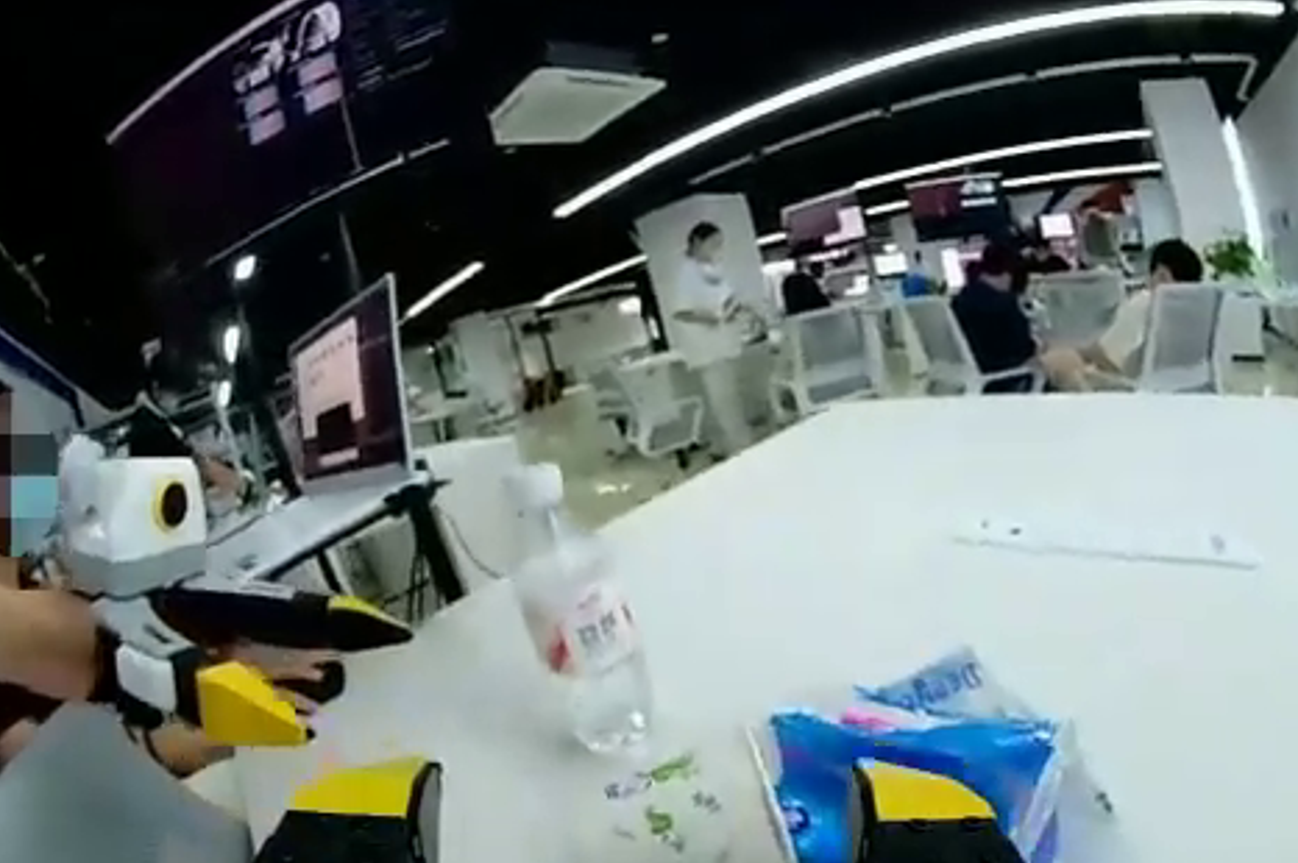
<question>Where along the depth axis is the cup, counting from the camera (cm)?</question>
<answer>Roughly 20.9 centimeters.</answer>
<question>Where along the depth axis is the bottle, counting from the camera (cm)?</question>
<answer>Roughly 30.9 centimeters.</answer>
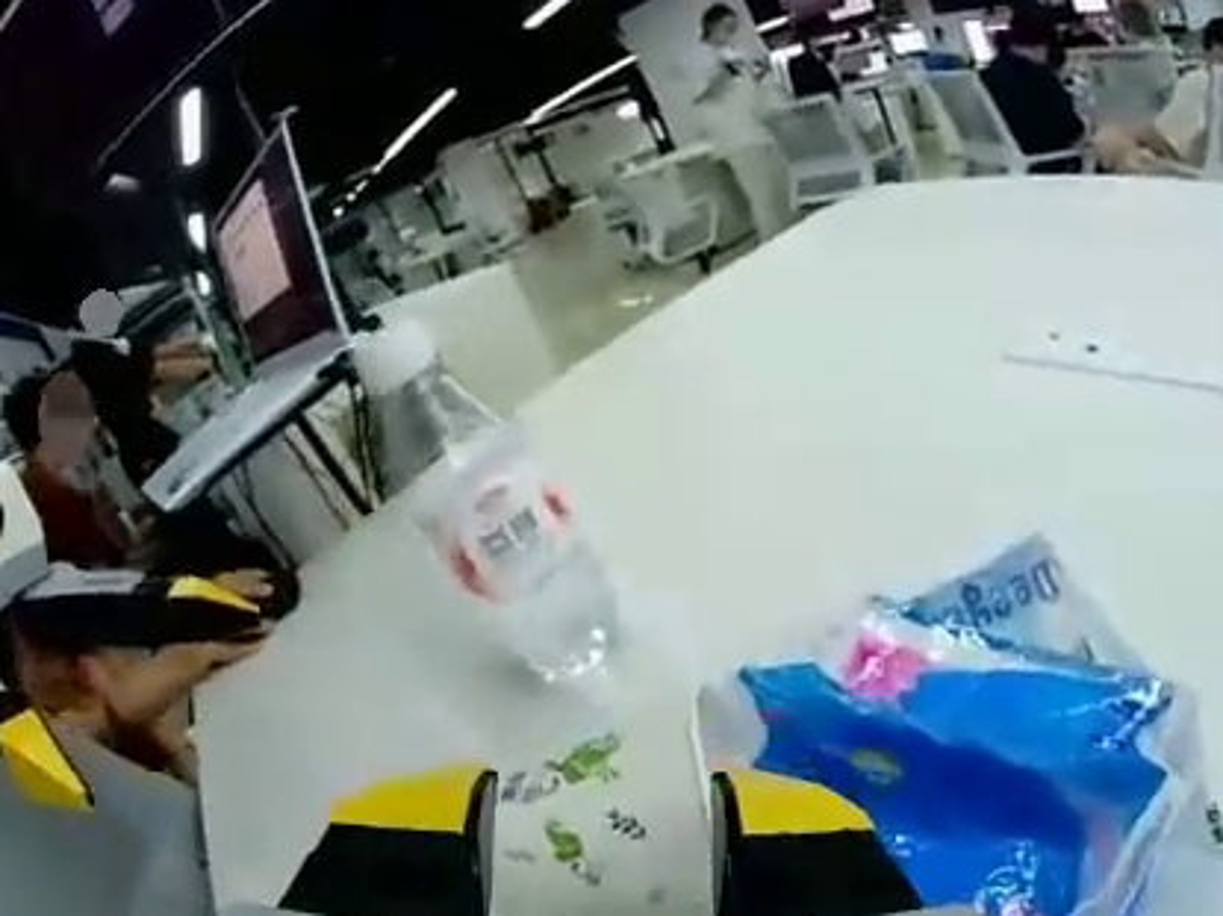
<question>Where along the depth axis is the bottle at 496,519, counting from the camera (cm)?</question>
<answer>Roughly 24.1 centimeters.</answer>
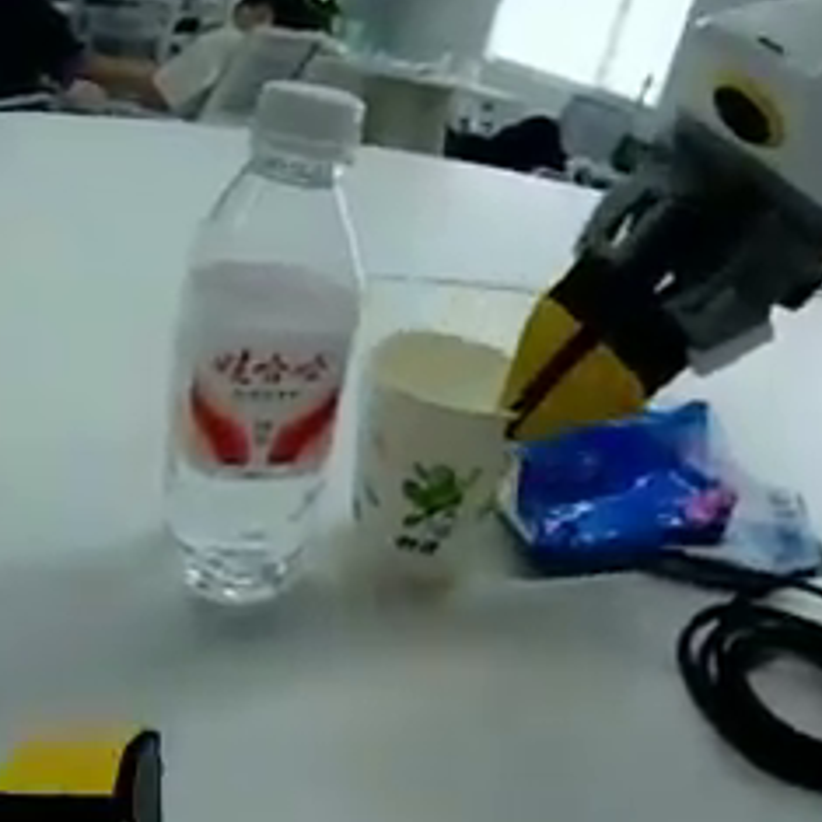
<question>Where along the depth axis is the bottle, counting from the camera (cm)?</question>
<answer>Roughly 20.1 centimeters.</answer>
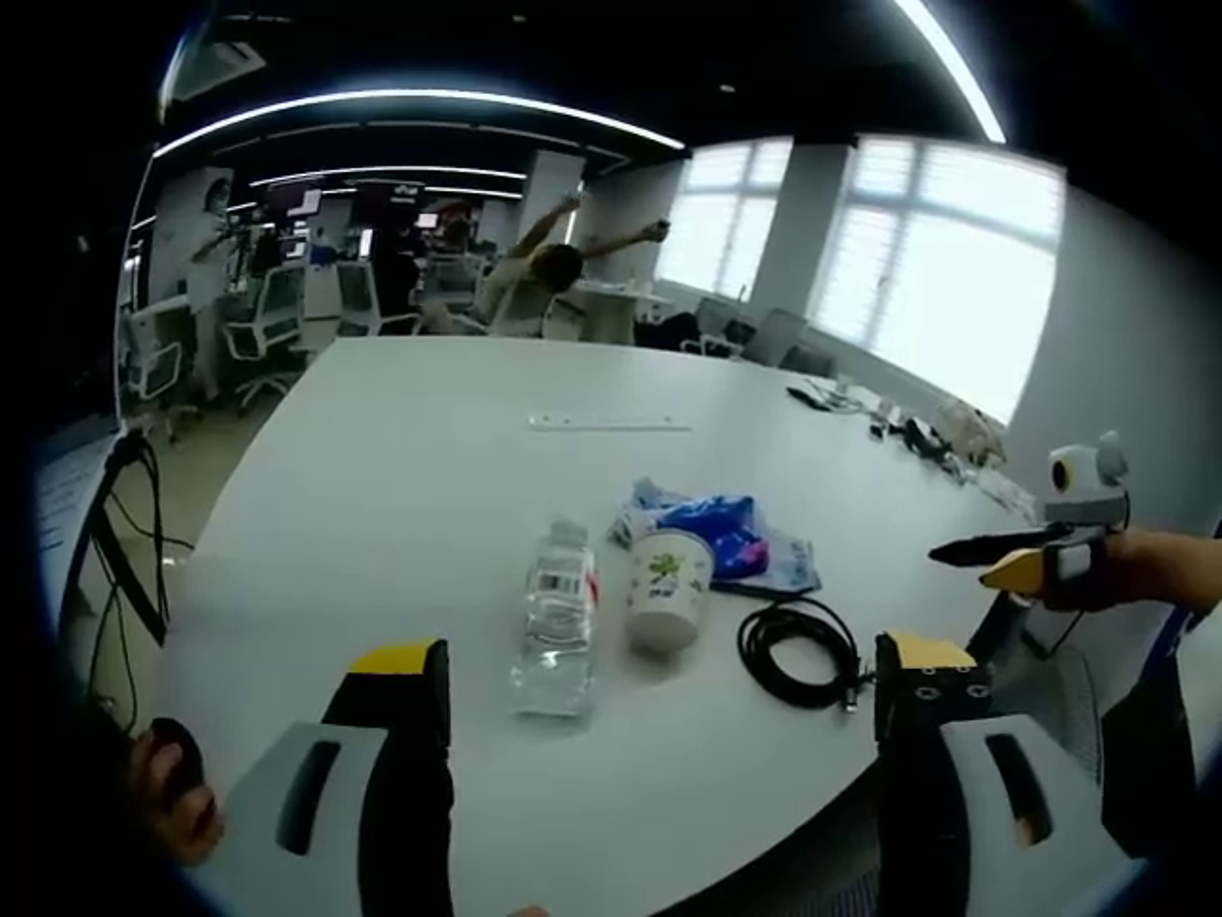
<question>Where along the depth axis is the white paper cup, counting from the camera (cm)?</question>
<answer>Roughly 30.7 centimeters.</answer>
